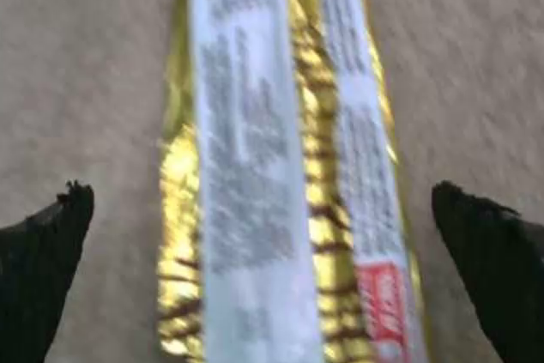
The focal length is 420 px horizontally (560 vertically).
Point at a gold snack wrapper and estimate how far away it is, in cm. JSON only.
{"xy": [291, 292], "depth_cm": 11.3}
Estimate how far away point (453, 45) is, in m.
0.139
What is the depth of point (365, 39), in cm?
14.0
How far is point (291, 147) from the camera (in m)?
0.124
